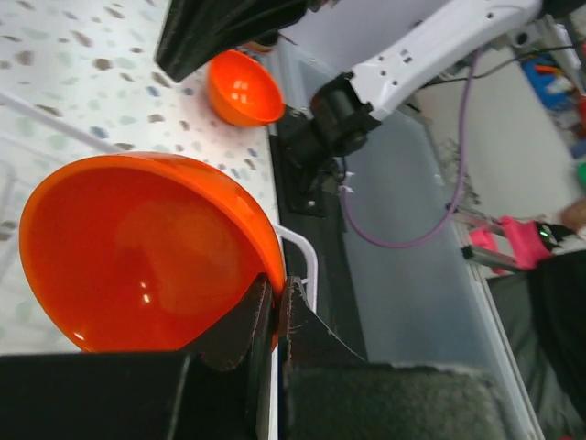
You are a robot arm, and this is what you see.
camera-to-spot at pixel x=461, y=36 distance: 0.37 meters
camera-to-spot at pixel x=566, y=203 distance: 1.96 meters
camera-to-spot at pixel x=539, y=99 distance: 2.23 meters
